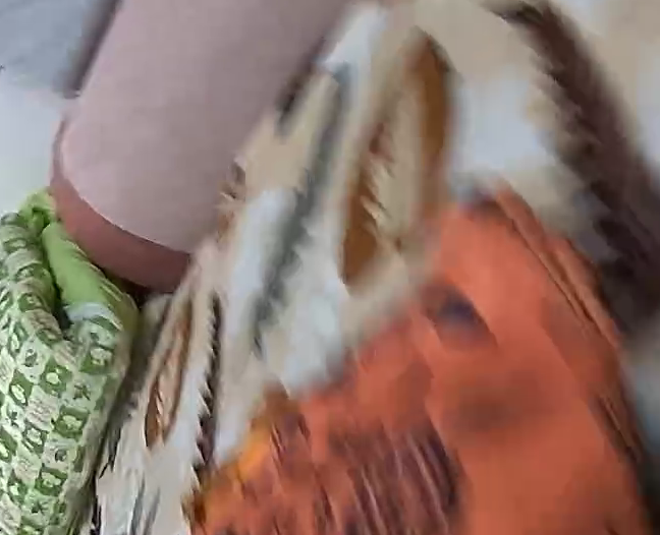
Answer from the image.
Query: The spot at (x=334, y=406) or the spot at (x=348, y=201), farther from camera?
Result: The spot at (x=348, y=201).
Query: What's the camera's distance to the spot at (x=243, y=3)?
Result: 57.9 cm.
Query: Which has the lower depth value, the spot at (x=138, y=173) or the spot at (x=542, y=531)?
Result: The spot at (x=542, y=531).
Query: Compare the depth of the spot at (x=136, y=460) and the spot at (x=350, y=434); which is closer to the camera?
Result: The spot at (x=350, y=434).
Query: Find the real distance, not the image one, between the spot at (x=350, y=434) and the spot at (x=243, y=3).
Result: 47.4 cm.
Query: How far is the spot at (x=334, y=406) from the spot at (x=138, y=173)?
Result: 47.9 cm.
